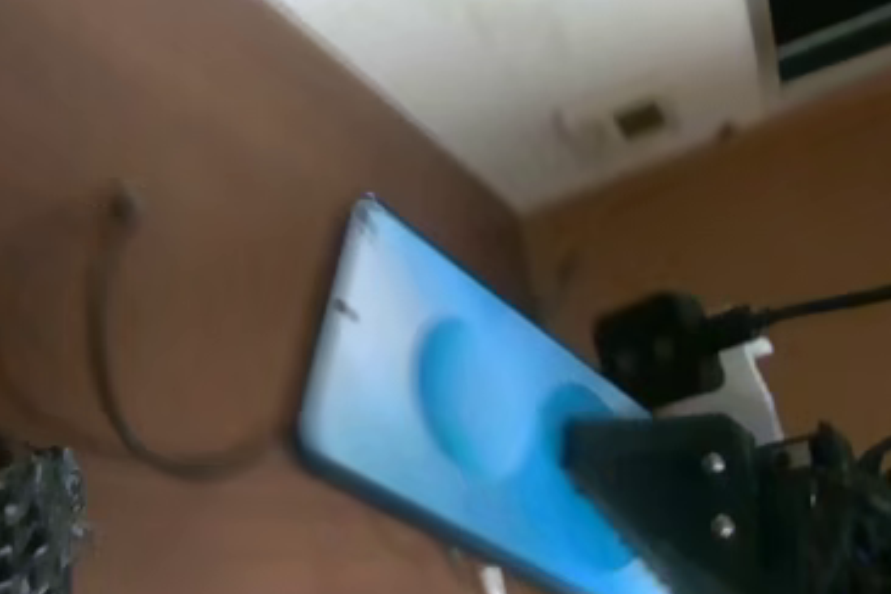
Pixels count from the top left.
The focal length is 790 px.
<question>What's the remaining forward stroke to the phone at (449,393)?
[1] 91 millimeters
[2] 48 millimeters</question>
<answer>[1]</answer>
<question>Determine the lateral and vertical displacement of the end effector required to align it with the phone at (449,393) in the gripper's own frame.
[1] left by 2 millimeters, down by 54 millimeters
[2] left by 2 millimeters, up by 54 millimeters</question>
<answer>[1]</answer>
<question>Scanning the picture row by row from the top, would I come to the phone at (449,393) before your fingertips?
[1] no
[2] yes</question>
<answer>[2]</answer>
